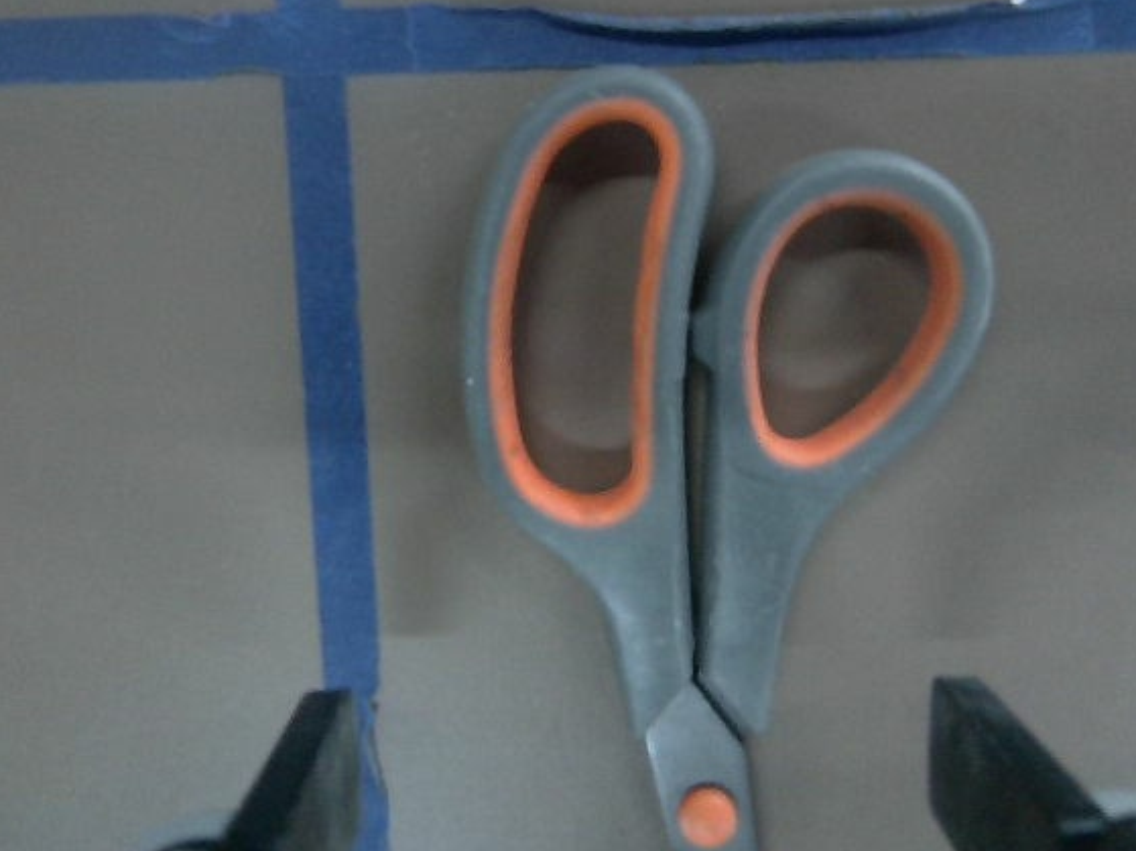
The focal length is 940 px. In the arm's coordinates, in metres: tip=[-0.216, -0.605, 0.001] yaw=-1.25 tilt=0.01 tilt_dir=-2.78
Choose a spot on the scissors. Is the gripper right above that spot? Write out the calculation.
Scissors: pixel (696, 557)
Going straight down, the gripper lands at: (637, 708)
Gap right in the picture ~ 0.010 m
Gap up in the picture ~ 0.027 m
Picture right, in the arm's axes = (cos(yaw), sin(yaw)) = (cos(-1.25), sin(-1.25)) = (0.315, -0.949)
Picture up, in the arm's axes = (-sin(yaw), cos(yaw)) = (0.949, 0.315)
Move = gap right * picture right + gap up * picture up = 0.010 * (0.315, -0.949) + 0.027 * (0.949, 0.315) = (0.029, -0.001) m
New position = tip + move = (-0.216, -0.605) + (0.029, -0.001) = (-0.187, -0.606) m
Distance to move = sqrt(0.029**2 + (-0.001)**2) = 0.029 m
Lined up (within 0.02 m)? 0.029 >= 0.02, so no
